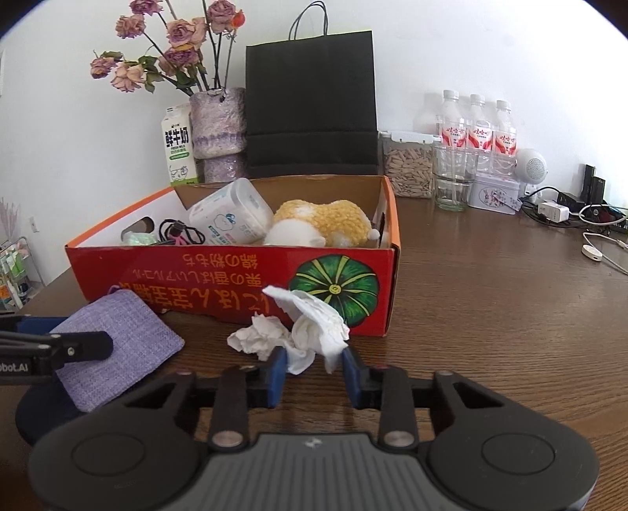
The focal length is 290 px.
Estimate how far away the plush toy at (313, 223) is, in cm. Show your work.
Real size ~ 9.8 cm
Edges: (274, 223), (370, 224)
Size in pixels = sqrt((370 - 274)**2 + (224 - 223)**2) = 96 px
Distance = focal length * real size / size in pixels = 290 * 9.8 / 96 = 29.6 cm
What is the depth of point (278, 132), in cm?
50.5
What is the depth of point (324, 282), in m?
0.186
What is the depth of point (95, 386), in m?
0.142
